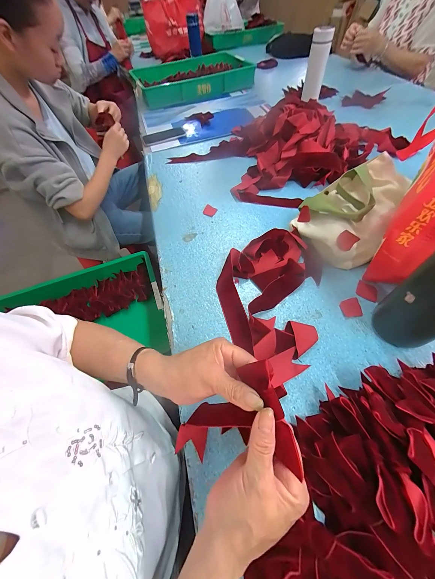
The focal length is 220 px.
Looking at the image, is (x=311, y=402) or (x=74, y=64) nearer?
(x=311, y=402)

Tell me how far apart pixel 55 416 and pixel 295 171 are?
696 millimetres

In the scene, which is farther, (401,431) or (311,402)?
(311,402)

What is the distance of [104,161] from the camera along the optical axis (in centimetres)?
69.4

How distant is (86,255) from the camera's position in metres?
0.880

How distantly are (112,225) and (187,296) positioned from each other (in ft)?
1.932

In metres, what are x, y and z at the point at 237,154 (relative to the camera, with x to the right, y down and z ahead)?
(0.068, -0.451, 0.731)

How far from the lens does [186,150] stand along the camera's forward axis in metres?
0.782

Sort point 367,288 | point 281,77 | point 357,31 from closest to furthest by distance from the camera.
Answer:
point 367,288, point 357,31, point 281,77

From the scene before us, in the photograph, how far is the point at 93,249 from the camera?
84.1cm

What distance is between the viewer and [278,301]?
0.406 meters

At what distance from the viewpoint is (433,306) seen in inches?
10.95

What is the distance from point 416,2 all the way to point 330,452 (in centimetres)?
177.6

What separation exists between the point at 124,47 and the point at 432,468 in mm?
2103

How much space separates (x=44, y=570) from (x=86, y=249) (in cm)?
86.6

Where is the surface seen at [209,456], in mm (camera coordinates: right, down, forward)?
(-10, 220, 288)

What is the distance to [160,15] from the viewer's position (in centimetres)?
146.4

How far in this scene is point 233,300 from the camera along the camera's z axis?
0.411 m

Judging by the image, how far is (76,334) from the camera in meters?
0.306

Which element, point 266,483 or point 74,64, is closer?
point 266,483

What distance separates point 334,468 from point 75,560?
23.8 centimetres

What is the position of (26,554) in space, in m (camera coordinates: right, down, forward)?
(-0.116, 0.161, 0.133)

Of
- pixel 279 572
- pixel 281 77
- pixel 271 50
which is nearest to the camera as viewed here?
pixel 279 572
